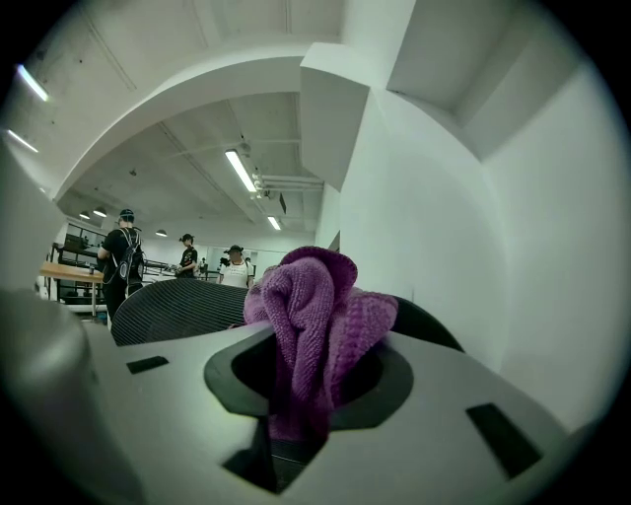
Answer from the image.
Question: quick check: point 228,234 or point 309,195 closer to cam? Reply in plain English.
Answer: Point 309,195 is the nearer one.

Question: quick check: point 263,205 or point 180,232 closer to cam? Reply in plain English.
Answer: Point 263,205 is the nearer one.

Question: quick check: point 341,199 or point 181,186 closer to cam? Reply in plain English.
Answer: Point 341,199 is the nearer one.

Question: Estimate depth: point 296,197. Reply in plain English.
Answer: I'd estimate 3.74 metres.

